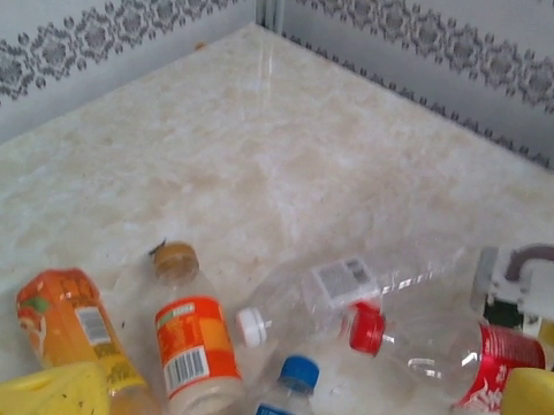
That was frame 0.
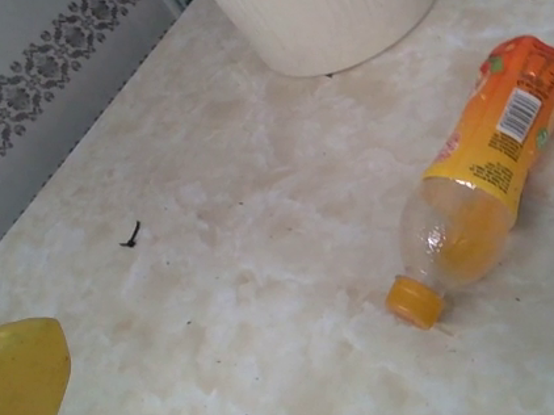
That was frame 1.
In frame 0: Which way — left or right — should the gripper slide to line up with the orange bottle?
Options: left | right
left
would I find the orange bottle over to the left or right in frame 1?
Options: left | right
right
